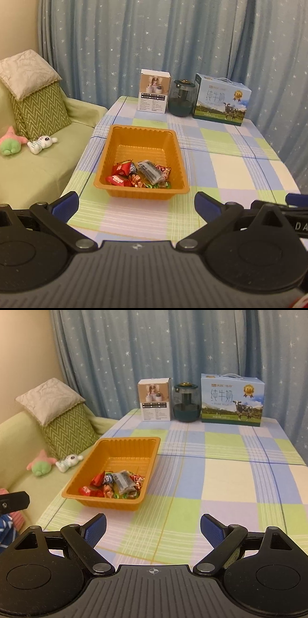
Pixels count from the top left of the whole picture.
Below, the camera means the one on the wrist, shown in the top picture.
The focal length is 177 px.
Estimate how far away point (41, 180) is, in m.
0.857
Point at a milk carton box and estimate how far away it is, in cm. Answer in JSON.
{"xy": [222, 102], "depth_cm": 76.3}
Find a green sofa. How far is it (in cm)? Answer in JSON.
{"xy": [22, 166], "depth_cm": 90.5}
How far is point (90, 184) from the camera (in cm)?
45.3
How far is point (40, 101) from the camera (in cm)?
107.6
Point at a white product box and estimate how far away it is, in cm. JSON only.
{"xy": [154, 96], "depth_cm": 79.2}
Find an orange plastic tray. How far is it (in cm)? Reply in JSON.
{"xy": [141, 130], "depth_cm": 58.0}
